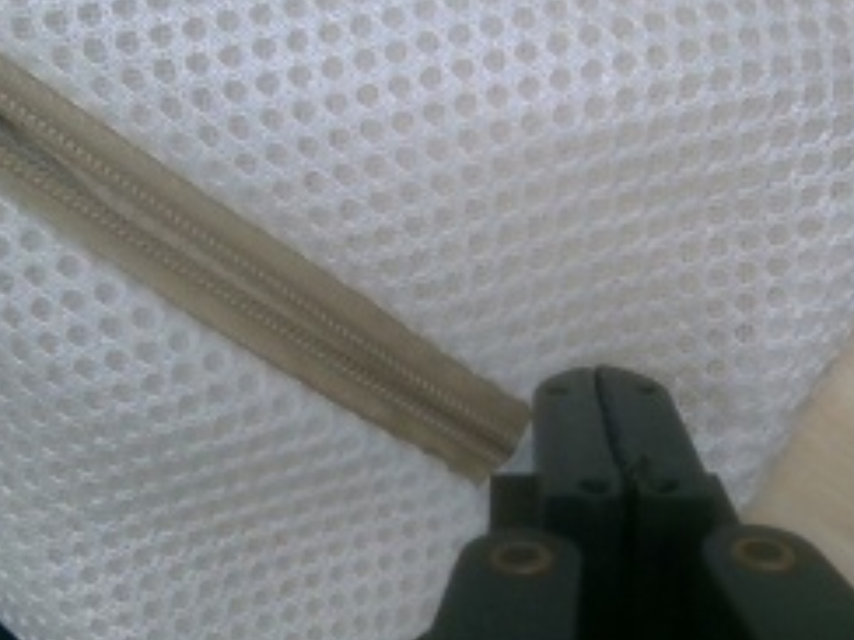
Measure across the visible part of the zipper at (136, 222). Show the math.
Real size ≈ 1.5 cm
Opposite edges: (112, 259), (171, 172)
Size in pixels = √((171 − 112)² + (259 − 172)²) = 105 px
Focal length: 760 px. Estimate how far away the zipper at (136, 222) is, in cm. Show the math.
Depth = focal length × real size / size in pixels = 760 × 1.5 / 105 = 10.9 cm
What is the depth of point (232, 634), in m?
0.107
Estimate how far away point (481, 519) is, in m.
0.101
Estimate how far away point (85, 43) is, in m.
0.108
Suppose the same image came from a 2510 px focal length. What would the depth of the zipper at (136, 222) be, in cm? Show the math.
Depth = focal length × real size / size in pixels = 2510 × 1.5 / 105 = 35.9 cm
